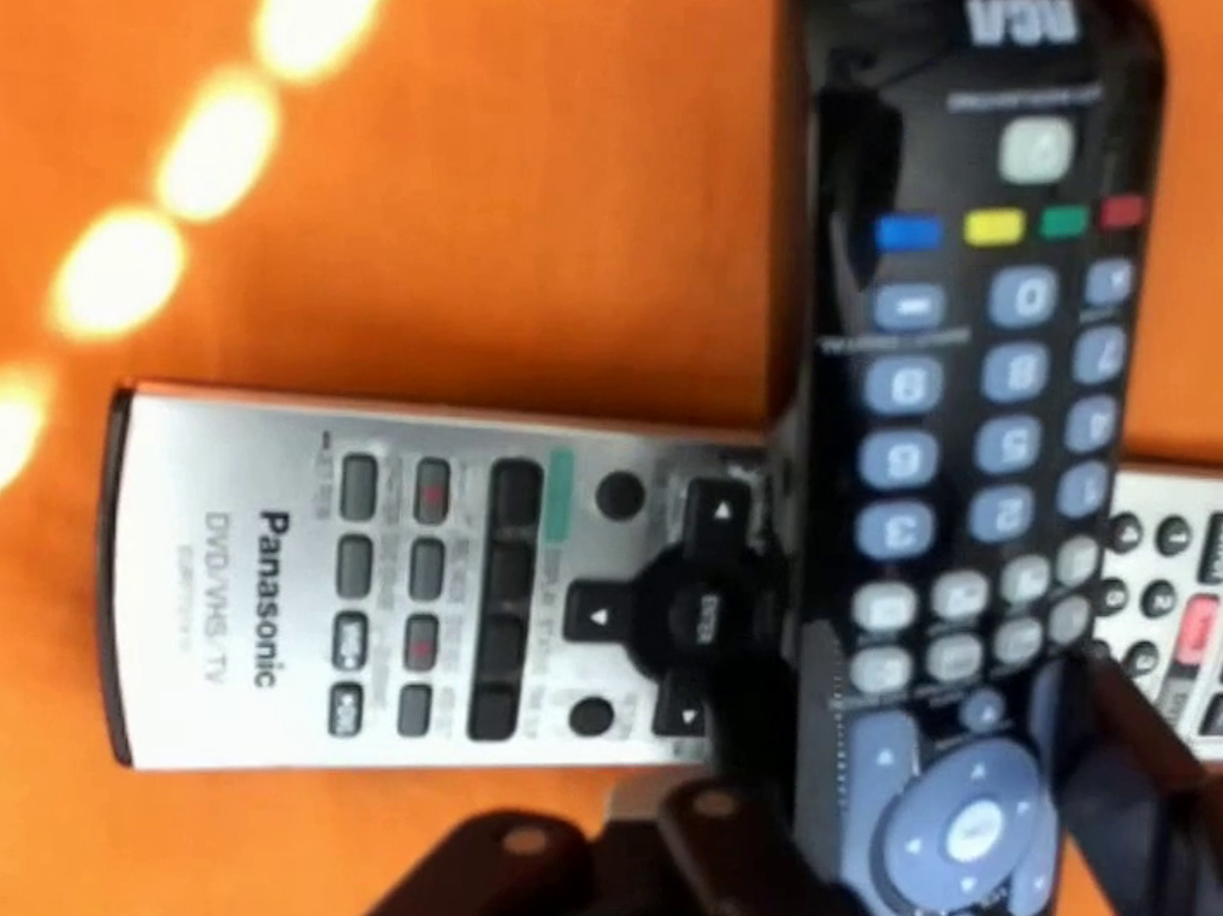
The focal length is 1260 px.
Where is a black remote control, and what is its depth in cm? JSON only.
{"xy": [984, 54], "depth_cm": 12.3}
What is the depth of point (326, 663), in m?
0.160
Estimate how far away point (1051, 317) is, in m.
0.134
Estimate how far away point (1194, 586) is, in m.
0.190
